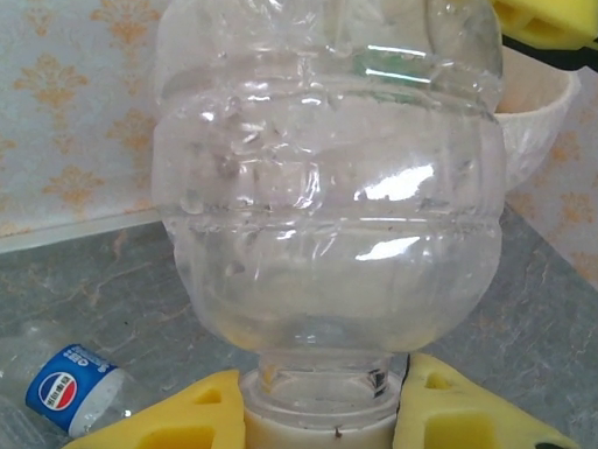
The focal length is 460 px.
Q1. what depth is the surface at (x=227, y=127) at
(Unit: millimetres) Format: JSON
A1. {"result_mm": 73}

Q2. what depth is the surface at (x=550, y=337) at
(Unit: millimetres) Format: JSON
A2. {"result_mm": 531}

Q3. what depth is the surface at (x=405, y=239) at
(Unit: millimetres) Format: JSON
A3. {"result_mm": 71}

